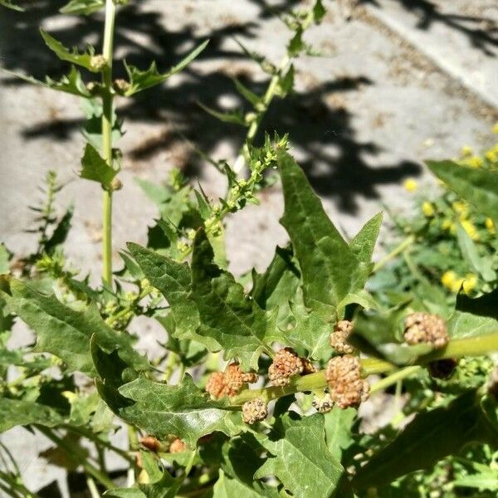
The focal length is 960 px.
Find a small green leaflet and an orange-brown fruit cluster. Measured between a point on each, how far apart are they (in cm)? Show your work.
Small green leaflet: at (325, 244), depth ≈ 22.7 cm
Orange-brown fruit cluster: at (346, 381), depth ≈ 21.5 cm
Offset across the image ≈ 3.1 cm
Depth offset = 22.7 - 21.5 = 1.2 cm
Straight-line distance = √(offset across the image² + depth offset²) = √(3.1² + 1.2²) = 3.3 cm
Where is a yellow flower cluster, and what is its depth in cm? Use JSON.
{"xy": [459, 281], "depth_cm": 50.5}
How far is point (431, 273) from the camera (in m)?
0.559
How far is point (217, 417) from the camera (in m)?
0.244
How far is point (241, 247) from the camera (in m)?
0.601
